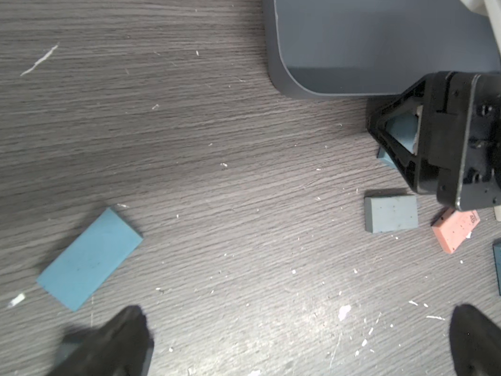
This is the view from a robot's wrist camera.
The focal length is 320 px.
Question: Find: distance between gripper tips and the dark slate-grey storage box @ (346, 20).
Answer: Approximately 0.222 metres.

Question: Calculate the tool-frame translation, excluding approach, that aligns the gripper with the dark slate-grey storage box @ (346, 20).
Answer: 0.044 metres right, then 0.057 metres up.

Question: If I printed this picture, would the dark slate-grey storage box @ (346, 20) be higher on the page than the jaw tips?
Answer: Yes.

